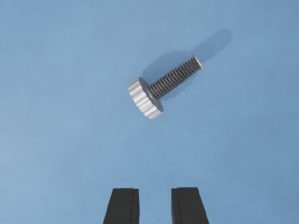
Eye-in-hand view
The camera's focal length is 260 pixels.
(1) Could you check which is nearer to the camera, the point at (86,159) or the bolt at (160,88)?
Solution: the bolt at (160,88)
(2) Could you check which is nearer to the camera, the point at (237,18) or the point at (23,114)?
Solution: the point at (237,18)
(3) Camera distance of the point at (280,105)?
Solution: approx. 0.313 m
(4) The point at (92,133) is less than 0.1 m from camera, true?
Solution: no
(5) How far is the point at (149,176) from me, looking through this camera?
Solution: approx. 0.358 m
(6) Let me know the depth of the point at (256,158).
Solution: approx. 0.343 m
